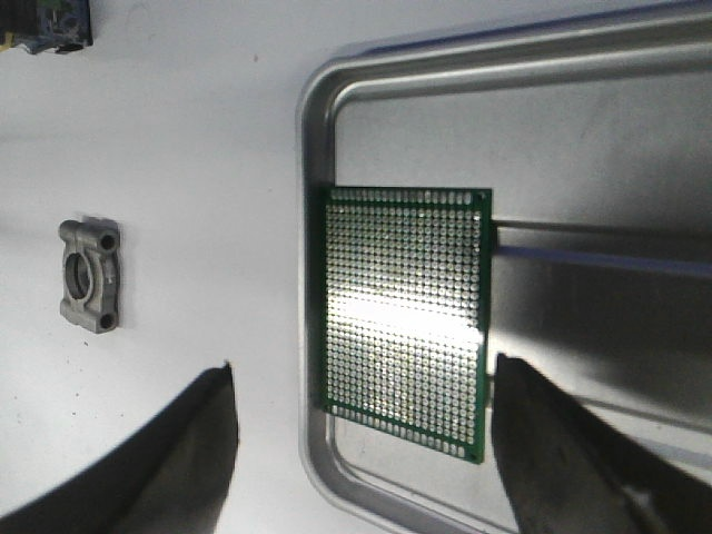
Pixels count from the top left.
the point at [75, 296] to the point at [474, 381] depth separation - 13 cm
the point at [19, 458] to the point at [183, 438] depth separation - 30 cm
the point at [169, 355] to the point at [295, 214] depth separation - 6 cm
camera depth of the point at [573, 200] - 14 cm
